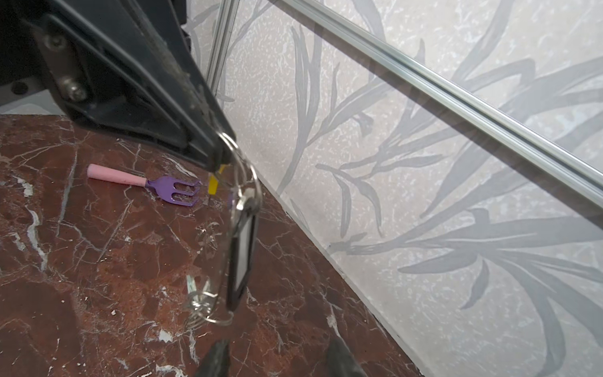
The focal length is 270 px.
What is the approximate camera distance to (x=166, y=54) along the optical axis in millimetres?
86

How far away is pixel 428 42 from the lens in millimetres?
485

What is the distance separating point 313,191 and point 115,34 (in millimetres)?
612

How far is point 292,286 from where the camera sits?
1.730 ft

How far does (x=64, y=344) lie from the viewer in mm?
300

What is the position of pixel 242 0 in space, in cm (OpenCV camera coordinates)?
(-16.3, -47.4, 73.0)

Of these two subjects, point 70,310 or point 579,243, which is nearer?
point 70,310

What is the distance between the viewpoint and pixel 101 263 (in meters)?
0.387

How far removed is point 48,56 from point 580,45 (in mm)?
542

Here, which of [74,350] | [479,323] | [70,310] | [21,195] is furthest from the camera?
[479,323]

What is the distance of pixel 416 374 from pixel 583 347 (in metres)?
0.238

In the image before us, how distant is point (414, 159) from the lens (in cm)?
52.6

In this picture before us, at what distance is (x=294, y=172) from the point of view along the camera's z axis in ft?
2.331

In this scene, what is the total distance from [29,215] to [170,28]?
498 mm

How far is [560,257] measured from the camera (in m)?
0.423

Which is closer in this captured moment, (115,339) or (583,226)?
(115,339)

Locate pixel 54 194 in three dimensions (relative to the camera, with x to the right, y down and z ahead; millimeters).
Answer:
(-433, 10, 428)

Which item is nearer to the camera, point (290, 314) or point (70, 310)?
point (70, 310)

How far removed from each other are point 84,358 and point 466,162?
611 mm

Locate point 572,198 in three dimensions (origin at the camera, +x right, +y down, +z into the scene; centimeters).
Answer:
(36.4, 1.3, 40.6)

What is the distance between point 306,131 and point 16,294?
582 millimetres

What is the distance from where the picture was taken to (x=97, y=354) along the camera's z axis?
30.8 centimetres

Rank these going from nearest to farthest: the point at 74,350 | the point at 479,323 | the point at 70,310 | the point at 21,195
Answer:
the point at 74,350, the point at 70,310, the point at 21,195, the point at 479,323
